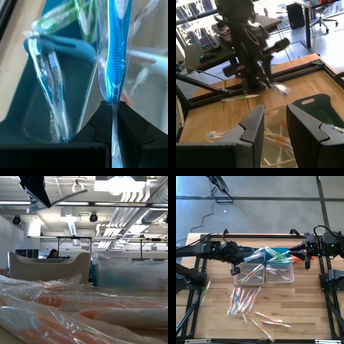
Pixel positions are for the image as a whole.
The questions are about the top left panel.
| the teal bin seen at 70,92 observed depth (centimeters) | 34.4 |
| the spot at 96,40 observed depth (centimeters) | 34.3 |
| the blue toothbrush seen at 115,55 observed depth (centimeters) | 9.3 |
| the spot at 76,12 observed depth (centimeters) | 34.5 |
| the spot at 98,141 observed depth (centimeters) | 6.0 |
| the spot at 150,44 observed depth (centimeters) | 35.2 |
